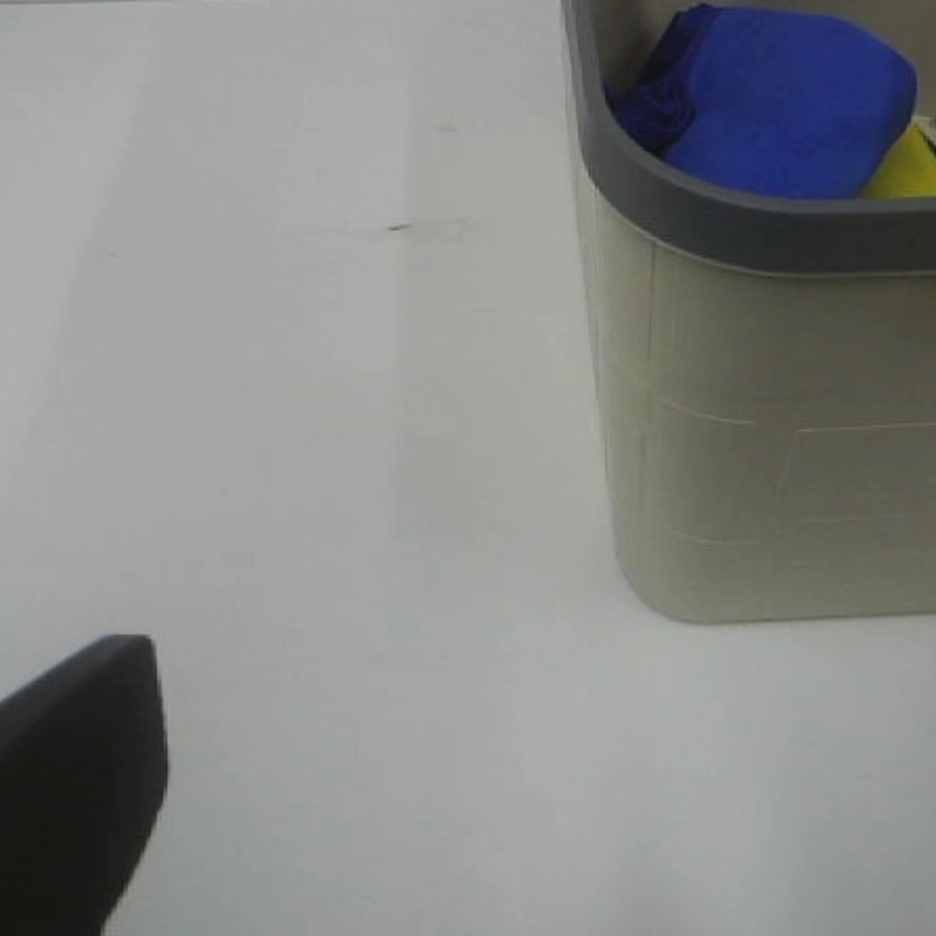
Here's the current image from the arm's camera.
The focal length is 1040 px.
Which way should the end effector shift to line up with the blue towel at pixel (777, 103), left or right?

Confirmed: right.

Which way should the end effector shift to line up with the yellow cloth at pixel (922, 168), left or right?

Confirmed: right.

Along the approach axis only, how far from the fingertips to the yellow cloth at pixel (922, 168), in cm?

The yellow cloth at pixel (922, 168): 39.9cm.

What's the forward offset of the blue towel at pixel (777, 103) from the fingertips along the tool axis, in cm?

The blue towel at pixel (777, 103) is 35.6cm ahead.

